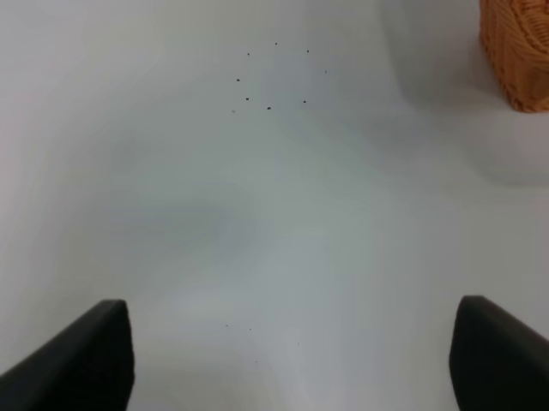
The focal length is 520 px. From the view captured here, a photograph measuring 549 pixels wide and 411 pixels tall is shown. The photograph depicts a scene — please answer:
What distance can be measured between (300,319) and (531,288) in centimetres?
17.3

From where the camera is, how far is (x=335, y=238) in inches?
15.97

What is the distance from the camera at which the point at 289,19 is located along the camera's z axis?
1.740 ft

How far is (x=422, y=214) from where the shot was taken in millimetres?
419

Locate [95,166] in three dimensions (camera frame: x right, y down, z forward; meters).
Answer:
(-0.152, -0.035, 0.434)

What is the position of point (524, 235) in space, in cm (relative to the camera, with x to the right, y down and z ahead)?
(19.2, 2.1, 41.1)

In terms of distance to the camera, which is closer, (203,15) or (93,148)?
(93,148)

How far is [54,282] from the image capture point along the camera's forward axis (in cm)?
38.2

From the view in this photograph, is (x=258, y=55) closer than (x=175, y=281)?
No

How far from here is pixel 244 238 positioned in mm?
404

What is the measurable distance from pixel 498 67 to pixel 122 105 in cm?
34.5

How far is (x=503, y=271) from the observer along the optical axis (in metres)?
0.395

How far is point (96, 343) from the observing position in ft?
0.333

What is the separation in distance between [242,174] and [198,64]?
0.433 feet

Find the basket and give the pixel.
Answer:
[518, 51]

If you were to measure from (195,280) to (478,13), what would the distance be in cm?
40.1

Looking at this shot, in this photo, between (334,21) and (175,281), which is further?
(334,21)

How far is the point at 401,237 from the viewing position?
408 mm
